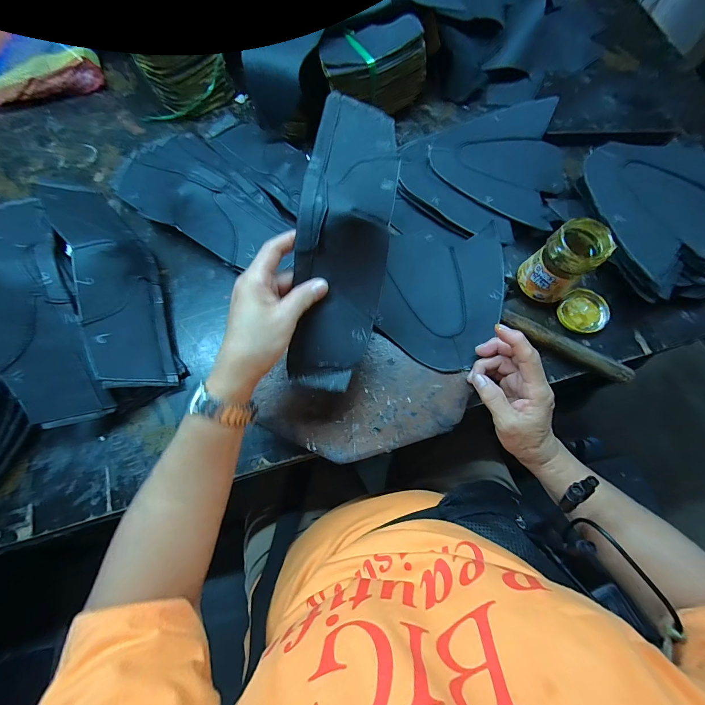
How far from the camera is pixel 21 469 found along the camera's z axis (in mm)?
369

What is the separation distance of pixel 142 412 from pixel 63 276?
0.168 metres

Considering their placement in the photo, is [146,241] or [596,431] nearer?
[146,241]

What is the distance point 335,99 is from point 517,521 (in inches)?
19.53

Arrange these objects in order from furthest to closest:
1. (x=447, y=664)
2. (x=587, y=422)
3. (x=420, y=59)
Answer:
(x=587, y=422), (x=420, y=59), (x=447, y=664)

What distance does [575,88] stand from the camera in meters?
0.480

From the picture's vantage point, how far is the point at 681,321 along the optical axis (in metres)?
0.402

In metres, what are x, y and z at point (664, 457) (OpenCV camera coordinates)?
(1.062, 0.357, 1.062)

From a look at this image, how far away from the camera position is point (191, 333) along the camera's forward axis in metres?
0.414

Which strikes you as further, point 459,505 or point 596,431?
point 596,431

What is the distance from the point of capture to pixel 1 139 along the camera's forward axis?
497 millimetres

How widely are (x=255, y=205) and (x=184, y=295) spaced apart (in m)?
0.151

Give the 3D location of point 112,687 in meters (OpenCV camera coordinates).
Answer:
(-0.140, 0.195, 0.189)

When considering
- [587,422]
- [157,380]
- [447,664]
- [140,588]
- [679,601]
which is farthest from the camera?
[587,422]

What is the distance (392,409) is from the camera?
0.363m

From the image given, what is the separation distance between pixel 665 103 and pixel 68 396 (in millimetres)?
912

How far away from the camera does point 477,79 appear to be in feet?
1.661

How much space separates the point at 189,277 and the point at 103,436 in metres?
0.221

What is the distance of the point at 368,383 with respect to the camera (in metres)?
0.372

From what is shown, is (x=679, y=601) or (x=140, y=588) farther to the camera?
(x=679, y=601)

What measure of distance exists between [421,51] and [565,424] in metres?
0.868

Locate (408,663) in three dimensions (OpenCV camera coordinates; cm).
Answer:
(3.3, 18.0, 18.4)

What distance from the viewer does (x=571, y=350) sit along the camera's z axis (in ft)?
1.233
